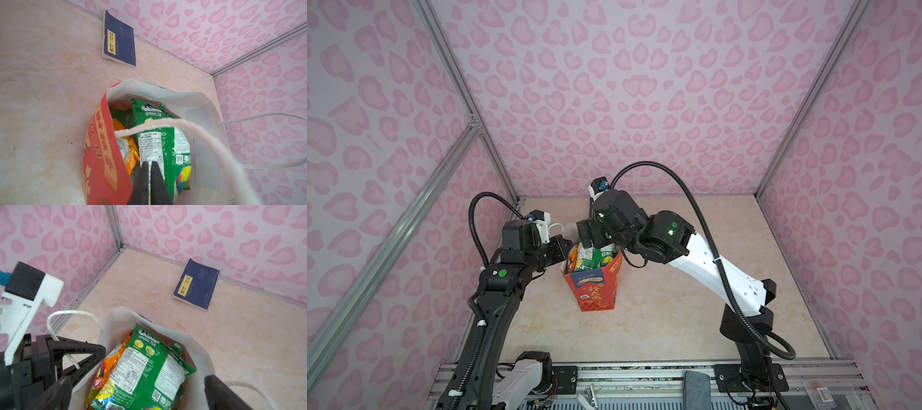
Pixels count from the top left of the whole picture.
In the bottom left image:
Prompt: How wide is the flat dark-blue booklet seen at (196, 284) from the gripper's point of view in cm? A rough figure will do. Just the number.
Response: 13

